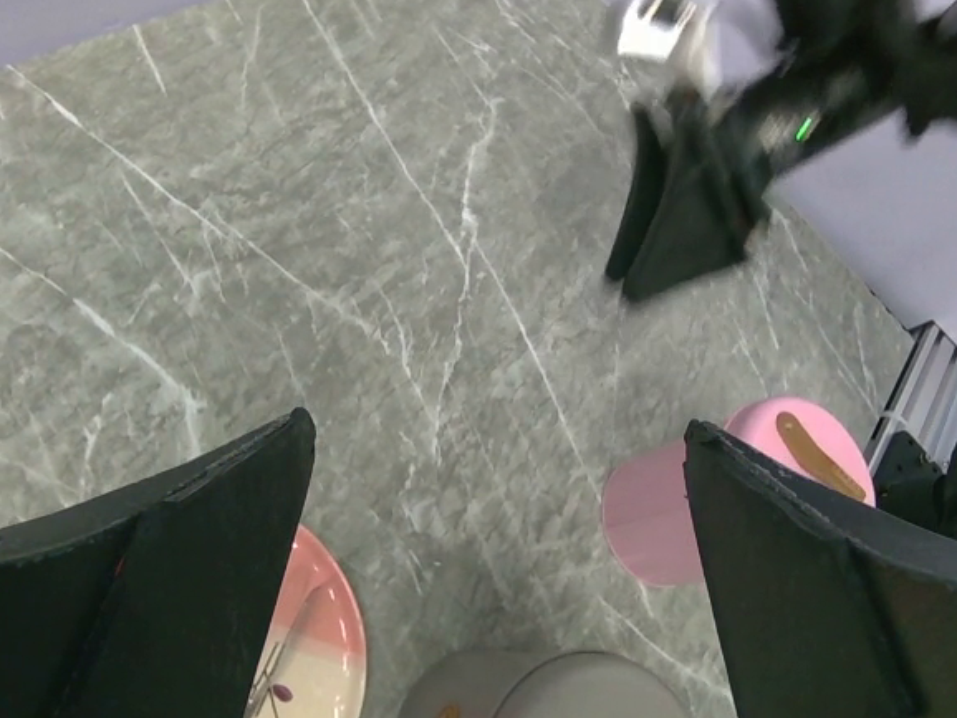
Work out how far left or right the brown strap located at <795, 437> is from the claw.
Right: 6.7 in
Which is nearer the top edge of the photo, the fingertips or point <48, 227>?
Point <48, 227>
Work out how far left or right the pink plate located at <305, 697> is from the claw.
Left: 4.7 in
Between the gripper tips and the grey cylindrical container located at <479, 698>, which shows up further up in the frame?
The gripper tips
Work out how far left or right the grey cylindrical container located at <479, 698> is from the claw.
Left: 0.6 in
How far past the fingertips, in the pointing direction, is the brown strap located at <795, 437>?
About 5.2 in
